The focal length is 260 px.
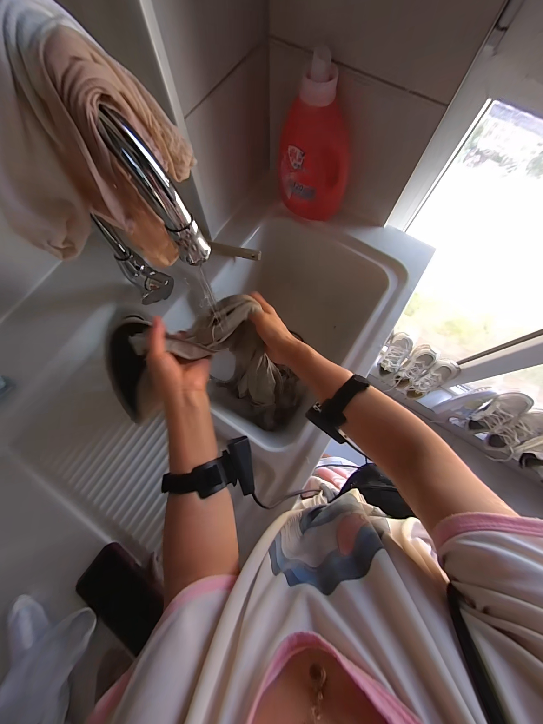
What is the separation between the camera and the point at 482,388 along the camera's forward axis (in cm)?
107.2

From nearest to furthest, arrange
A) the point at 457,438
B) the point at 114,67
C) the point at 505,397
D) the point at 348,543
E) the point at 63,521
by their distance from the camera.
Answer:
the point at 114,67 → the point at 348,543 → the point at 63,521 → the point at 505,397 → the point at 457,438

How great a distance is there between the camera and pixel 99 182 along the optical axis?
17.8 centimetres

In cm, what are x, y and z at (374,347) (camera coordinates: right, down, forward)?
(19.3, -2.8, 49.1)

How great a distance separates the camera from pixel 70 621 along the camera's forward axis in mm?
382

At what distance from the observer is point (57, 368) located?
48.9cm

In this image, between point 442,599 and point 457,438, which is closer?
point 442,599

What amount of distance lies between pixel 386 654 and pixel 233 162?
0.674m

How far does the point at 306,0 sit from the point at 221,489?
670mm

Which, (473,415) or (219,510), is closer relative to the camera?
(219,510)

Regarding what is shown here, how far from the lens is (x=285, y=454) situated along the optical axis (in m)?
0.447

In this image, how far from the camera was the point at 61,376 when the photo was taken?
0.492 meters

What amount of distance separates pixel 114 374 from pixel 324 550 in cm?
42.3

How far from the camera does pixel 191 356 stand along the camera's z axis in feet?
1.243

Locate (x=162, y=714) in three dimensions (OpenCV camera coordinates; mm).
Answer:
(-72, 232, 172)

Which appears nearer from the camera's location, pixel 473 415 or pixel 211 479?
pixel 211 479

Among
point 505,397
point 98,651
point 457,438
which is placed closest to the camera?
point 98,651

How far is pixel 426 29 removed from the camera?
0.331 m

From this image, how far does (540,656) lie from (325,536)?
209 millimetres

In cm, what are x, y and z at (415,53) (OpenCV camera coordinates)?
(19.3, -41.4, 35.0)

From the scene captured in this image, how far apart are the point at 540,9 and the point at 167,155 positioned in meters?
0.495

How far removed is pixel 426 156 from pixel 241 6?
38.5 centimetres

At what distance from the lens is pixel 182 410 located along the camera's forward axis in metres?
0.325
